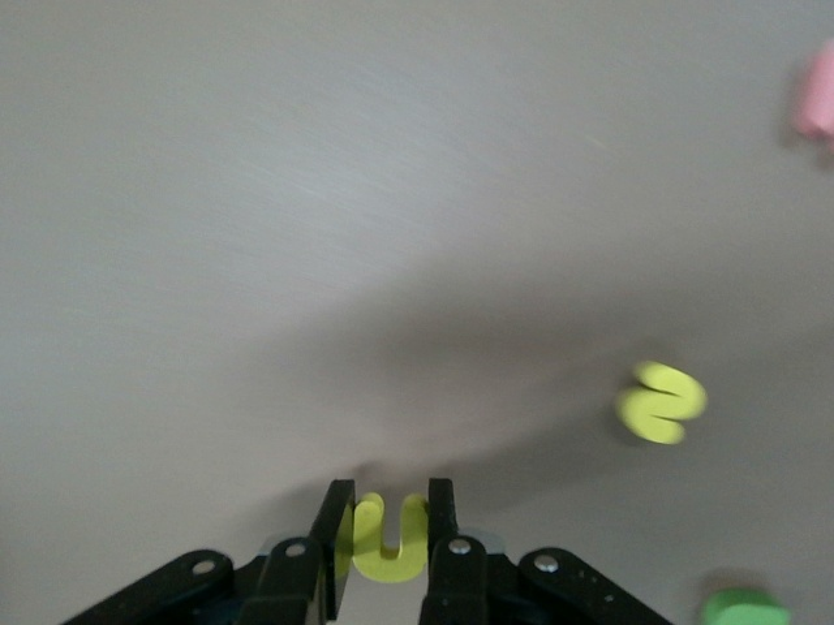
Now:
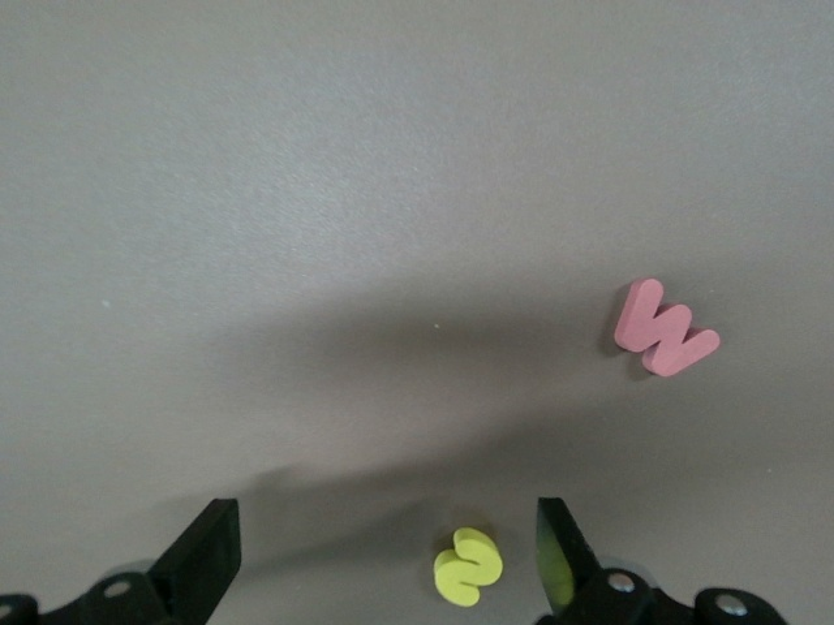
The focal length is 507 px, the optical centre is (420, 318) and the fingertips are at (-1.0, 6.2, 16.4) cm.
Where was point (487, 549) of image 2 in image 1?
[682, 380]
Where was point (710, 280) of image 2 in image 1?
out of view
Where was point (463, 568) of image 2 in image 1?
[656, 400]
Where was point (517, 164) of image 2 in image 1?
out of view
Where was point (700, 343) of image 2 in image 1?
out of view
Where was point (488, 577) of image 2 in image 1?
[691, 410]
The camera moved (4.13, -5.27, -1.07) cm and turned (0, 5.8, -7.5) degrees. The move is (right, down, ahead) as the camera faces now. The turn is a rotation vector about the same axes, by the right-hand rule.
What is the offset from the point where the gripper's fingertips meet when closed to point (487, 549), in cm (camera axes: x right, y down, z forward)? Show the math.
Match in image 1: (682, 380)
Lens distortion: small
With the camera's turn undone = (682, 380) rotated by (0, -5.8, 7.5) degrees = (610, 406)
Shift in y = 406 − 549 = -143 px
Pixels from centre = 406 − 318 = 88 px
Depth = (focal length × move down − pixels from centre × move ahead) / shift = (507 × (-5.27) − 88 × (-1.07)) / (-143) = (-2671.89 − (-94.16)) / (-143) = -2577.73 / (-143) = 18.0 cm
Right of the camera = (x − centre x) × depth / focal length = (487 − 420) × 18.0 / 507 = 2.4 cm
Down from the camera = (y − centre y) × depth / focal length = (549 − 318) × 18.0 / 507 = 8.2 cm
Offset = (right, down, depth) − fingertips = (2.4, 8.2, 18.0) − (-1.0, 6.2, 16.4) = (3.4, 2.0, 1.6) cm
Between the fingers? no
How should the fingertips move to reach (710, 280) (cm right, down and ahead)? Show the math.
Match in image 1: out of view, so can't triangulate
Estimated depth ≈ 17.9 cm
Right of the camera = (x − centre x) × depth / focal length = (710 − 420) × 17.9 / 507 = 10.2 cm
Down from the camera = (y − centre y) × depth / focal length = (280 − 318) × 17.9 / 507 = -1.3 cm
Offset = (right, down, depth) − fingertips = (10.2, -1.3, 17.9) − (-1.0, 6.2, 16.4) = (11.2, -7.5, 1.5) cm
Between the fingers? no
